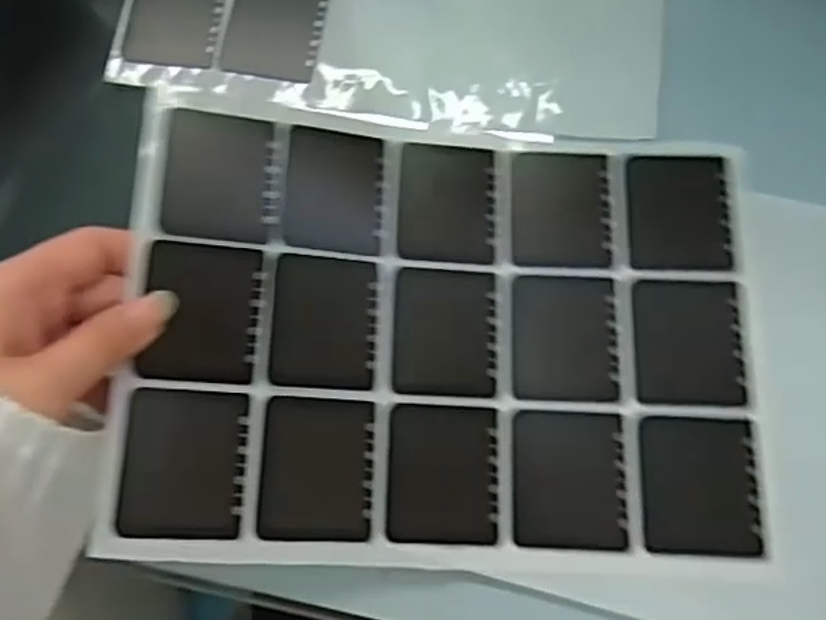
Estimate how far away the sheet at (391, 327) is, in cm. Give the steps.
Edge pixels: (115, 379), (752, 379)
Physical span: about 26.7 cm
Span in the image = 752 - 115 = 637 px
Focal length: about 770 px
Distance from the camera = focal length * physical span / span in the image = 770 * 26.7 / 637 = 32.3 cm
